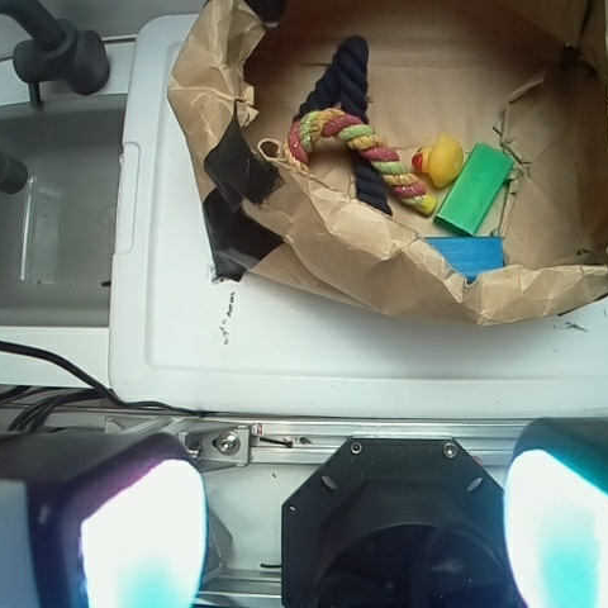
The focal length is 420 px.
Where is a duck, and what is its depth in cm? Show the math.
Pixel: (440, 160)
Edge pixels: (425, 146), (458, 174)
Apparent size = sqrt((458 - 425)^2 + (174 - 146)^2) = 43 px
True size: about 2.9 cm
Distance = focal length * true size / apparent size = 420 * 2.9 / 43 = 28.3 cm
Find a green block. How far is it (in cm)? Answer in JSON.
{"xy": [475, 190], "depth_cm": 27.7}
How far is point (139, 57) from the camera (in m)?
0.305
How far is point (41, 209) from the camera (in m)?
0.306
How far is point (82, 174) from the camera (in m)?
0.306
